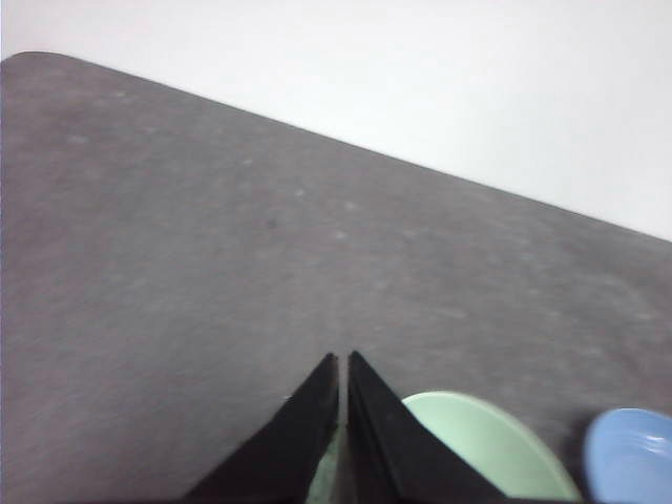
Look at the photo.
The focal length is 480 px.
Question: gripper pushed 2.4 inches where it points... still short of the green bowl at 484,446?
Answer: Yes.

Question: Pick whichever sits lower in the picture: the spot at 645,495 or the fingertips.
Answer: The spot at 645,495.

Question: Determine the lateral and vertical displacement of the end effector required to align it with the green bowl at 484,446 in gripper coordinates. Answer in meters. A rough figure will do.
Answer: Right by 0.09 meters and down by 0.16 meters.

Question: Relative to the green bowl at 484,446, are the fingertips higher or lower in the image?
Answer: Higher.

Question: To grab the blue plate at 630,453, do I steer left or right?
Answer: Right.

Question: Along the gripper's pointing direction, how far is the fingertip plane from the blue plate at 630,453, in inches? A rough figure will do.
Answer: Approx. 9 inches.

